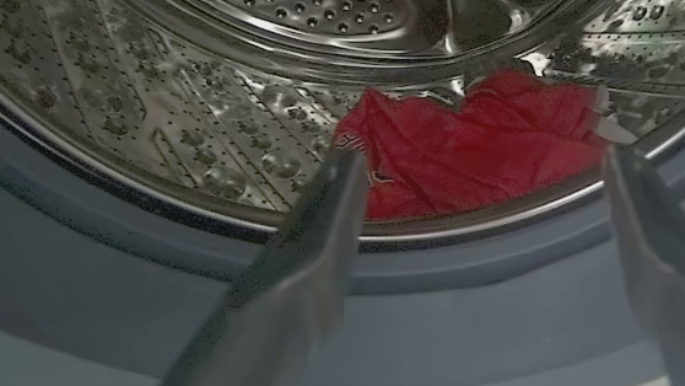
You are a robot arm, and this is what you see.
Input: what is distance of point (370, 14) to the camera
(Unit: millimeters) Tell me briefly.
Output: Maybe 548 mm.
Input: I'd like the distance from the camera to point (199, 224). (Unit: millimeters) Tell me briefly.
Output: Approximately 270 mm.
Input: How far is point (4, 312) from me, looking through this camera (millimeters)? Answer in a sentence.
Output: It's roughly 211 mm from the lens.
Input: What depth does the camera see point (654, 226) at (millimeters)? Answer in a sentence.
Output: It's 81 mm away.
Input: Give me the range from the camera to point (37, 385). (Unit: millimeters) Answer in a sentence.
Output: It's about 226 mm away.
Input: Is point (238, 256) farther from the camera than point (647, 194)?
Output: yes
